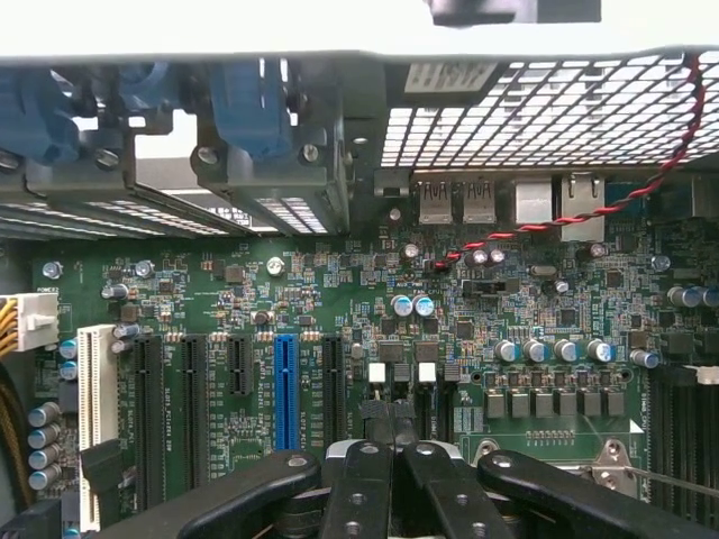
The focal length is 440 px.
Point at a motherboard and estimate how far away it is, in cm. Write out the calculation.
Pixel: (236, 348)
Opposite edges: (36, 389), (698, 355)
Size in pixels = sqrt((698 - 36)^2 + (389 - 355)^2) = 663 px
Physical size: about 29.8 cm
Distance = focal length * physical size / size in pixels = 440 * 29.8 / 663 = 19.8 cm
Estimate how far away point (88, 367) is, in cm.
18.5
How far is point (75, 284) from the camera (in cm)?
19.9
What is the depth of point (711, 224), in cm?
19.8
